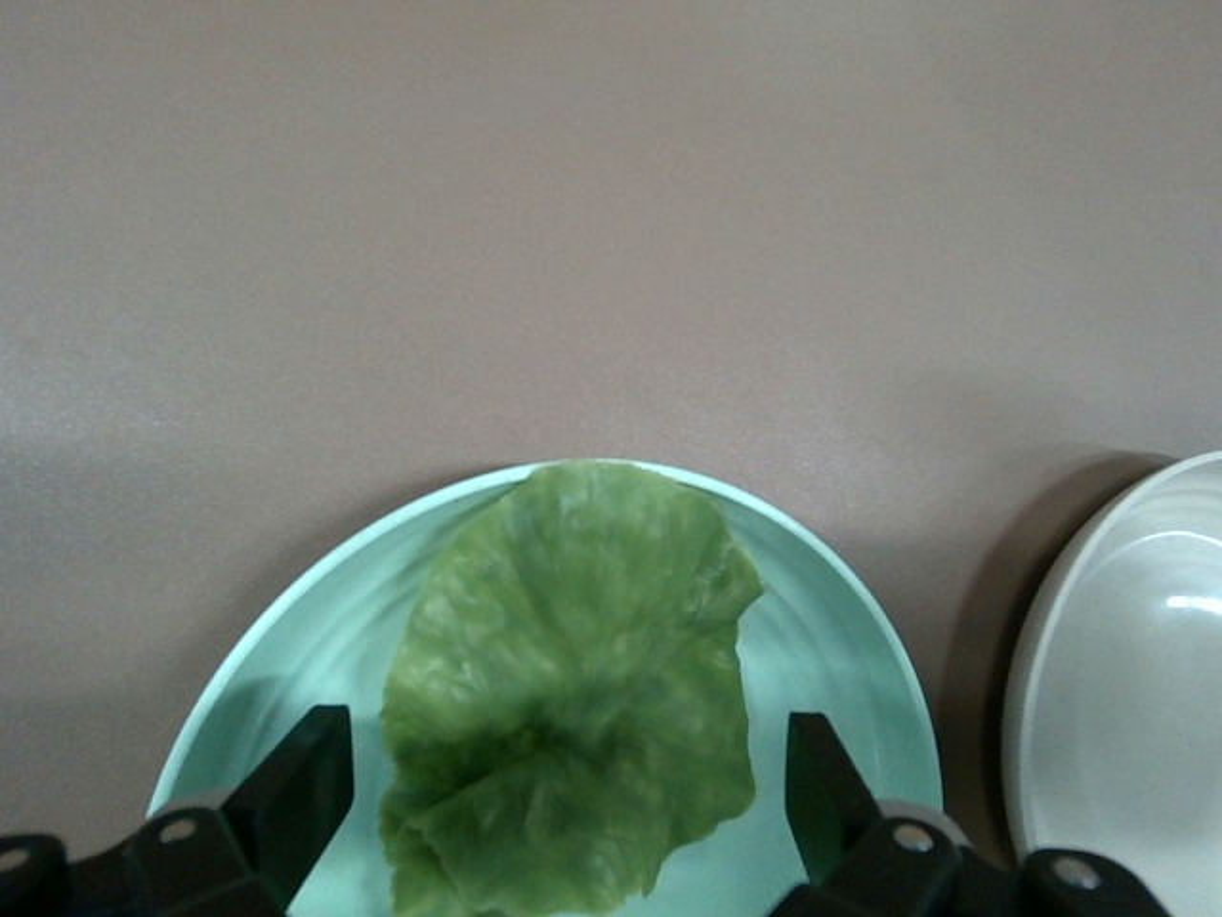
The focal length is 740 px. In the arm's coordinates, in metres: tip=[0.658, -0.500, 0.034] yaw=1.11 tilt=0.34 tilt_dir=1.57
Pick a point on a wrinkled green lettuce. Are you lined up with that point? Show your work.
Wrinkled green lettuce: pixel (566, 711)
Where the gripper would land: (554, 726)
Gap right in the image ≈ 0.003 m
Gap up in the image ≈ 0.004 m
Image right, in the arm's axes = (cos(yaw), sin(yaw)) = (cos(1.11), sin(1.11)) = (0.445, 0.896)
Image up, in the arm's axes = (-sin(yaw), cos(yaw)) = (-0.896, 0.445)
Move = gap right · image right + gap up · image up = 0.003 · (0.445, 0.896) + 0.004 · (-0.896, 0.445) = (-0.002, 0.004) m
New position = tip + move = (0.658, -0.500) + (-0.002, 0.004) = (0.656, -0.496) m
Length of the move = √((-0.002)² + 0.004²) = 0.004 m
Lined up (within 0.02 m)? 0.004 < 0.02, so yes
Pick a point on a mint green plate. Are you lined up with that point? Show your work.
Mint green plate: pixel (821, 648)
Where the gripper would land: (554, 726)
Gap right in the image ≈ 0.079 m
Gap up in the image ≈ 0.012 m
Image right, in the arm's axes = (cos(yaw), sin(yaw)) = (cos(1.11), sin(1.11)) = (0.445, 0.896)
Image up, in the arm's axes = (-sin(yaw), cos(yaw)) = (-0.896, 0.445)
Move = gap right · image right + gap up · image up = 0.079 · (0.445, 0.896) + 0.012 · (-0.896, 0.445) = (0.024, 0.076) m
New position = tip + move = (0.658, -0.500) + (0.024, 0.076) = (0.682, -0.424) m
Length of the move = √(0.024² + 0.076²) = 0.080 m
Lined up (within 0.02 m)? 0.080 ≥ 0.02, so no
